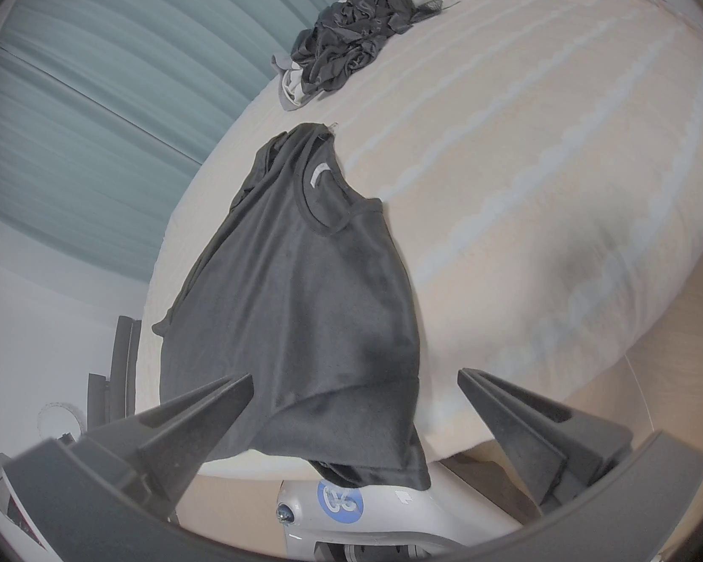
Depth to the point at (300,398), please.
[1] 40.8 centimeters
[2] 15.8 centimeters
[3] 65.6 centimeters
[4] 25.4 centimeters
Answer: [2]
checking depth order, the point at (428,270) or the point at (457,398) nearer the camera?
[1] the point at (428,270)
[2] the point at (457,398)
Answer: [2]
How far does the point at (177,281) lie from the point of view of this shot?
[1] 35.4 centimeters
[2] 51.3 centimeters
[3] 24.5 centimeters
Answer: [2]
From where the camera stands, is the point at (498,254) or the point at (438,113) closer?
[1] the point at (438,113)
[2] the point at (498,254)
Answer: [2]
